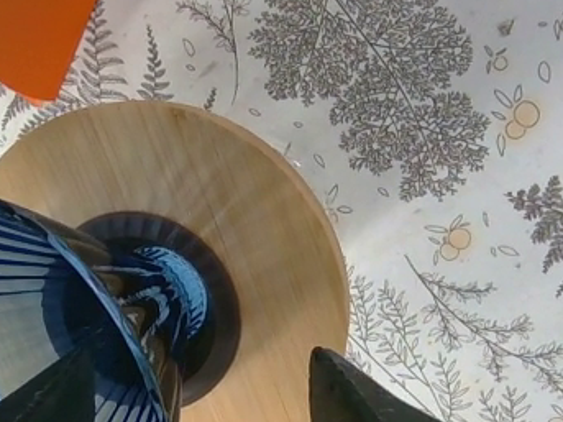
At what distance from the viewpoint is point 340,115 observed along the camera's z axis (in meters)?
0.31

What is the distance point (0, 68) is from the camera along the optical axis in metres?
0.28

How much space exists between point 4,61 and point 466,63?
200mm

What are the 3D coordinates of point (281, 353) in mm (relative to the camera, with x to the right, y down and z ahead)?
(0, 40, 177)

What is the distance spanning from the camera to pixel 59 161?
0.18 metres

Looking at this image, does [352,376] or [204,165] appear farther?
[204,165]

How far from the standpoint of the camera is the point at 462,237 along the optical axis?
0.31 metres

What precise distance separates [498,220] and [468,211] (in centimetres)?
1.4

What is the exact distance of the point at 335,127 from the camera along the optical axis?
308mm

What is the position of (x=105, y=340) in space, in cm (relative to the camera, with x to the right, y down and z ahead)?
(-5.1, 3.8, 18.0)

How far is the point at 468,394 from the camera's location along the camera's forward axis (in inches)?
12.69

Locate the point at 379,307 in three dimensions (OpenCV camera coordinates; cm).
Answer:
(4.8, 4.8, 32.1)

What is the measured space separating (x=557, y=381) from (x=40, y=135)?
0.26m

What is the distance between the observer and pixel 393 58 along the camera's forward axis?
0.980 ft

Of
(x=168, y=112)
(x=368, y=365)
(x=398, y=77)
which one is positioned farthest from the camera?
(x=368, y=365)

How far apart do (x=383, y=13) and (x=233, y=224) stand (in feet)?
0.53

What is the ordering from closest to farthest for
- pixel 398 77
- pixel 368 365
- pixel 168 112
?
1. pixel 168 112
2. pixel 398 77
3. pixel 368 365

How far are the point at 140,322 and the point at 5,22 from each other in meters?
0.18

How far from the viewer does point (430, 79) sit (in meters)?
0.30

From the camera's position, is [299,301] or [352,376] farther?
[299,301]

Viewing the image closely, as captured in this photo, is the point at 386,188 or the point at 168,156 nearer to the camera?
the point at 168,156

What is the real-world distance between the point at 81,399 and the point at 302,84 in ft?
0.70

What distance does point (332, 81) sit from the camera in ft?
1.00
